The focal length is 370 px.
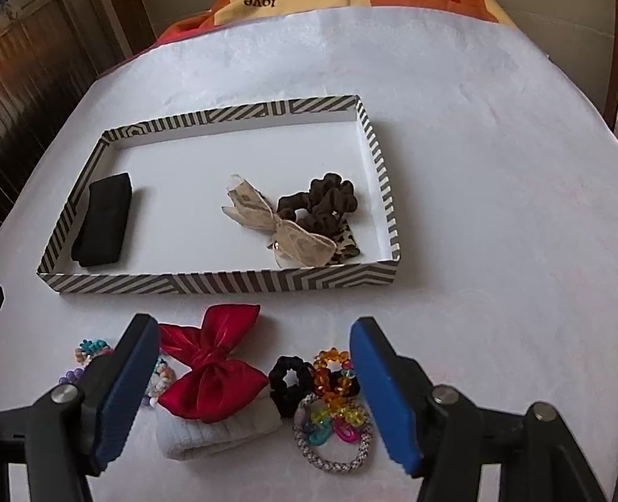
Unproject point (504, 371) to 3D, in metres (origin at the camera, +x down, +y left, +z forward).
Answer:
(0.094, -0.156, 0.245)

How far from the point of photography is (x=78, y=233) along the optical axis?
1.024ft

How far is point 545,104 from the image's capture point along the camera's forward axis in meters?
0.416

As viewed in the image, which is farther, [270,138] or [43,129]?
[43,129]

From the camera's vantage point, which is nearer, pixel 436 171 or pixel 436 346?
pixel 436 346

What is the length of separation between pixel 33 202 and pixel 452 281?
0.507 m

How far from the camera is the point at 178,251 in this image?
327mm

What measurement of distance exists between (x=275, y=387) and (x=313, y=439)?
4.7cm

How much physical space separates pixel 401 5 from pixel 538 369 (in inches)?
20.66

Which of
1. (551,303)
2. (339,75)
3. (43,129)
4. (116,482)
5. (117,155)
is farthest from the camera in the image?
(43,129)

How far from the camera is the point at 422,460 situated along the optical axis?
6.2 centimetres

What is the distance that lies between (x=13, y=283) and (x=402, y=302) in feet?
1.340

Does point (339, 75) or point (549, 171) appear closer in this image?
point (549, 171)

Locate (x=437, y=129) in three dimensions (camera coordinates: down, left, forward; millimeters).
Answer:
(-141, -158, 401)

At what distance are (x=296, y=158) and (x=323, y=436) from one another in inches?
10.92

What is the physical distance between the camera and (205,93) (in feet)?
1.545

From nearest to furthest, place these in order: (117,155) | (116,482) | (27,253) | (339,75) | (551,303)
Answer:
(116,482) < (551,303) < (27,253) < (117,155) < (339,75)

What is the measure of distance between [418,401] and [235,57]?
530mm

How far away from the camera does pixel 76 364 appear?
26.4 cm

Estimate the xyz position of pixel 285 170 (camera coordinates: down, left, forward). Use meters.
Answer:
(-0.085, 0.024, 0.377)

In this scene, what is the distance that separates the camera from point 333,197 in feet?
1.043

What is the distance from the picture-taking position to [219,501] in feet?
0.671

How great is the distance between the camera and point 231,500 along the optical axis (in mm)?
205
